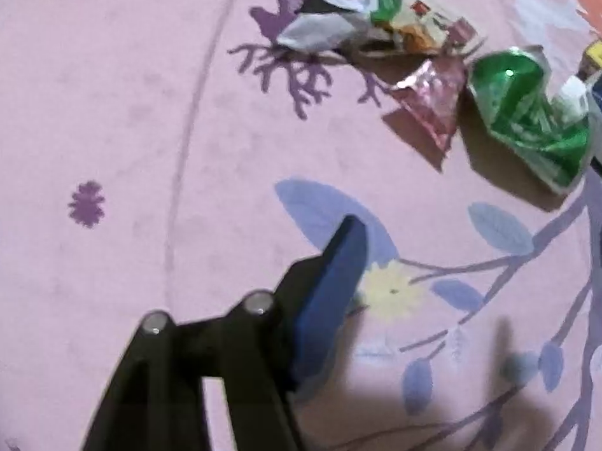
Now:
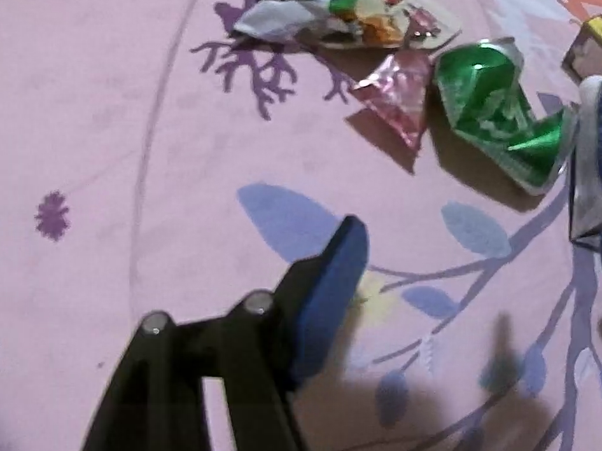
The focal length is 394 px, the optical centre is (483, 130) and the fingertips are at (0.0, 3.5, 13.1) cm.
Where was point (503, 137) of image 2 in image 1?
[531, 139]
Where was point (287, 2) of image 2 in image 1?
[329, 15]
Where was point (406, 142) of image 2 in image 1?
[437, 143]
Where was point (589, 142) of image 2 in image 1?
out of view
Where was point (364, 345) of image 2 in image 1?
[391, 334]
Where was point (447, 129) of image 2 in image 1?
[481, 130]
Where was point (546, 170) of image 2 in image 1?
[573, 171]
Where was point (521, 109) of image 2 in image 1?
[545, 114]
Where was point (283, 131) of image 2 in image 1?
[318, 131]
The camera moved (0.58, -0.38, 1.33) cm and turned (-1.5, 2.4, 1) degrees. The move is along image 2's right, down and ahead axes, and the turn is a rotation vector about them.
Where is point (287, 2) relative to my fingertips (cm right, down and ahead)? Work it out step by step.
Same point in image 1: (329, 15)
Lens distortion: too large to triangulate
Estimated depth ~ 20.5 cm
Right of the camera ~ -11.7 cm
Down from the camera ~ -7.6 cm
Offset = (right, down, depth) - fingertips = (-11.7, -7.6, 20.5) - (0.0, 3.5, 13.1) = (-11.7, -11.1, 7.4) cm
Is that point where the fingertips would close? no
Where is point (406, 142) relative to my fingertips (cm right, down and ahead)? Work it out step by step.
Same point in image 1: (437, 143)
Lens distortion: small
Corrected for the turn = (437, 143) rotated by (1.5, -2.4, -1) degrees = (420, 134)
Shift in x = 420 - 406 = 14 px
Pixels from centre = 420 - 483 = -63 px
Depth = (focal length * move right - pixels from centre * move ahead) / shift = (394 * 0.58 - (-63) * 1.33) / 14 = (228.52 - (-83.79)) / 14 = 312.31 / 14 = 22.3 cm
Right of the camera = (x - centre x) * depth / focal length = (406 - 483) * 22.3 / 394 = -4.4 cm
Down from the camera = (y - centre y) * depth / focal length = (142 - 130) * 22.3 / 394 = 0.7 cm
Offset = (right, down, depth) - fingertips = (-4.4, 0.7, 22.3) - (0.0, 3.5, 13.1) = (-4.4, -2.8, 9.2) cm
Is that point where the fingertips would close? no
